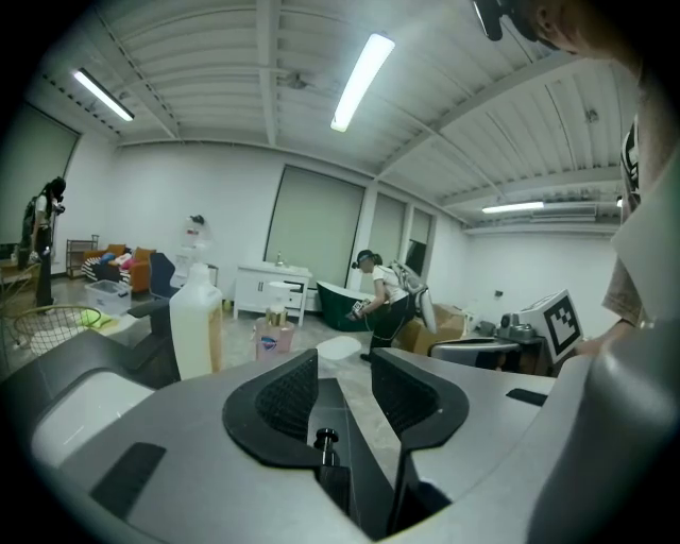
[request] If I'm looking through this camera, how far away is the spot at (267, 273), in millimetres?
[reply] 2055 mm
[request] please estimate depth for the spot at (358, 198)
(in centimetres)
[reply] 305 cm
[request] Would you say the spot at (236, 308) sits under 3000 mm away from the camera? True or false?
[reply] true
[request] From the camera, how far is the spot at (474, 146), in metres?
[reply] 1.46 m
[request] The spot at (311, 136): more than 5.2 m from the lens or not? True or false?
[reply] false
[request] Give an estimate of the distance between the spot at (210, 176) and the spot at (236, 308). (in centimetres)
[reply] 223 cm
